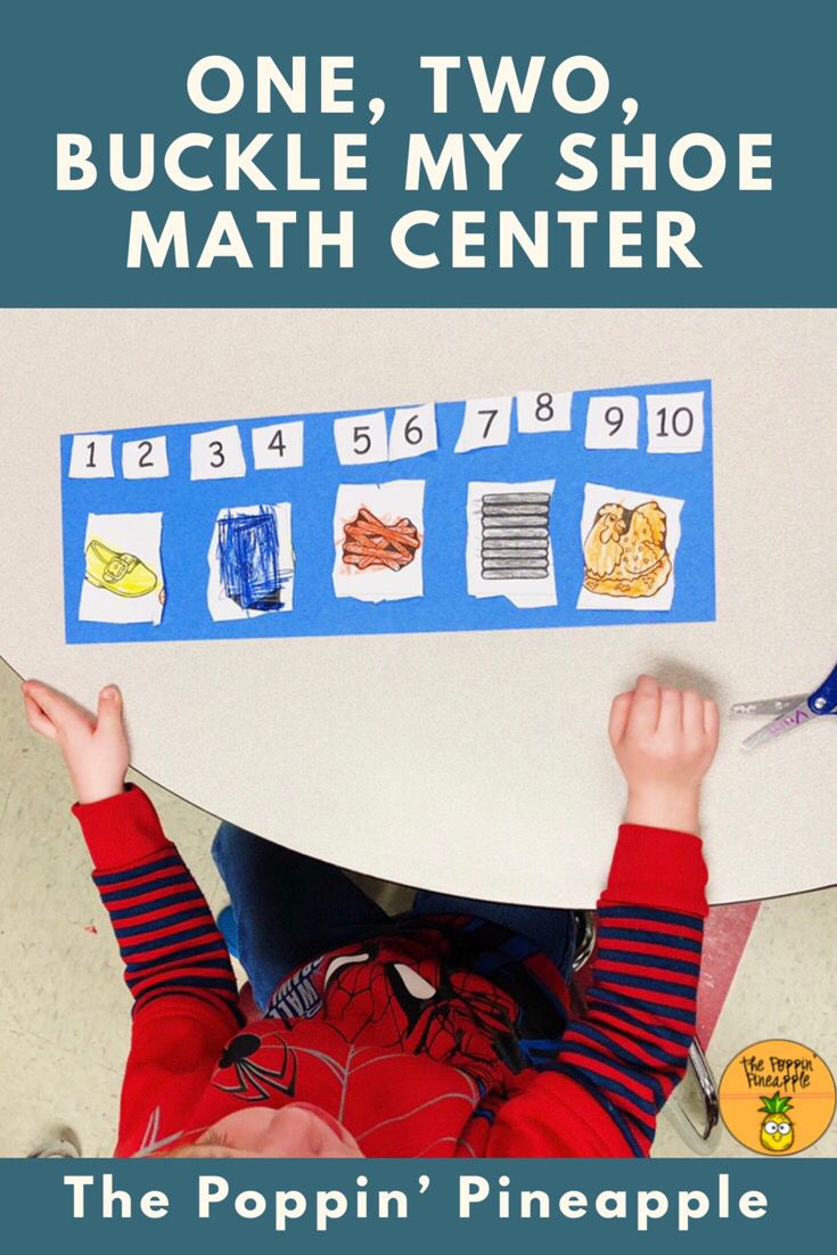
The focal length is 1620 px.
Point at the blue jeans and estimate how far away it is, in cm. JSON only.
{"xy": [335, 911], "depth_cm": 130.4}
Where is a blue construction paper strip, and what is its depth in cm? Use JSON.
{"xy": [438, 526], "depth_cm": 112.6}
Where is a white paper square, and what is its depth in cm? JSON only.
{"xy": [626, 548], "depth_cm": 110.9}
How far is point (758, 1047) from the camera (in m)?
1.482
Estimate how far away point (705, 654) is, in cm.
109.9
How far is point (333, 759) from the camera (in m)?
1.137
